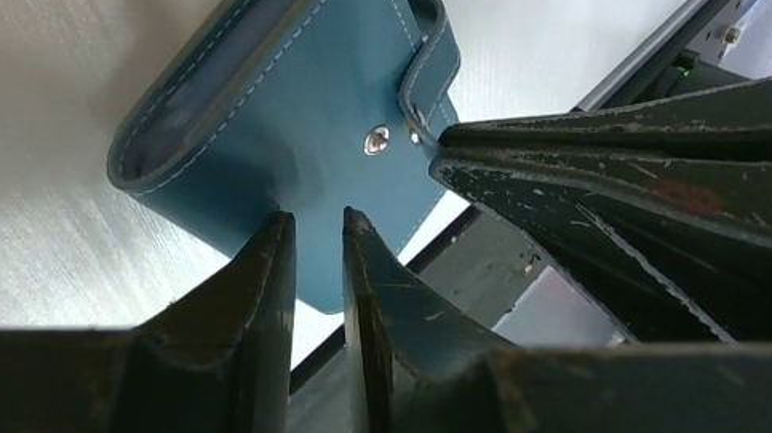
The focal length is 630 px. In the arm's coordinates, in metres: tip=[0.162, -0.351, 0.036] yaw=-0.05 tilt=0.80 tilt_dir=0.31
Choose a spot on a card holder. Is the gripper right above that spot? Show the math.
Card holder: at (302, 106)
Going straight down, the gripper lands at: (293, 209)
Gap right in the image: about 0.004 m
Gap up in the image: about 0.029 m
Image right, in the arm's axes = (cos(yaw), sin(yaw)) = (cos(-0.05), sin(-0.05)) = (0.999, -0.050)
Image up, in the arm's axes = (-sin(yaw), cos(yaw)) = (0.050, 0.999)
Move = gap right * image right + gap up * image up = 0.004 * (0.999, -0.050) + 0.029 * (0.050, 0.999) = (0.005, 0.029) m
Goal = tip + move = (0.162, -0.351) + (0.005, 0.029) = (0.167, -0.322) m
Length of the move = sqrt(0.005^2 + 0.029^2) = 0.029 m
Lined up (within 0.02 m)? 0.029 >= 0.02, so no
